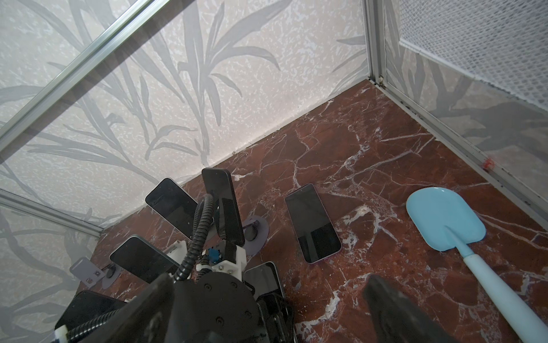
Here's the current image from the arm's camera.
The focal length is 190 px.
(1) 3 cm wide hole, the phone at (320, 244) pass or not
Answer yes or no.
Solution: no
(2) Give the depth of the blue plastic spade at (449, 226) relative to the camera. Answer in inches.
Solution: ~10.6 in
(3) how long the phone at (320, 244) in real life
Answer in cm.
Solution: ~14.1 cm
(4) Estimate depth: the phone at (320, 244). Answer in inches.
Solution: ~13.7 in
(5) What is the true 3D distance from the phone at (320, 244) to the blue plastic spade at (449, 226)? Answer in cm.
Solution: ~18.5 cm
